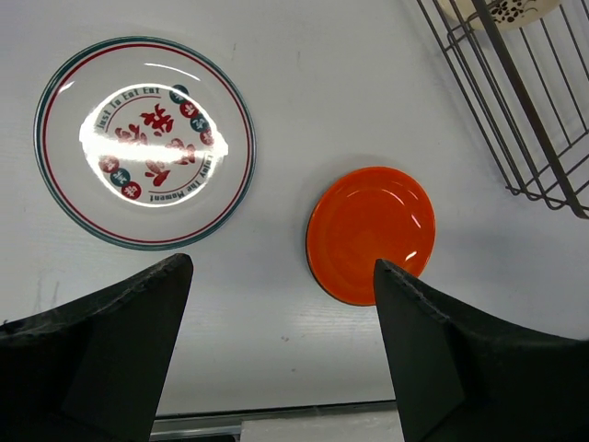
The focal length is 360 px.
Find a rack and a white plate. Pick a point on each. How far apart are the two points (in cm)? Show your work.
Rack: at (525, 62), depth ≈ 42.9 cm
White plate: at (145, 140), depth ≈ 31.8 cm
Offset in the image plane ≈ 42.6 cm
Depth offset = 42.9 - 31.8 = 11.1 cm
Straight-line distance = √(offset in the image plane² + depth offset²) = √(42.6² + 11.1²) = 44.0 cm
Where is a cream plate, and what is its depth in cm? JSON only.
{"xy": [512, 14], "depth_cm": 35.0}
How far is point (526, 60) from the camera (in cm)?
42.9
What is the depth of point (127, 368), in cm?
9.7
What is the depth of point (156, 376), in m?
0.117
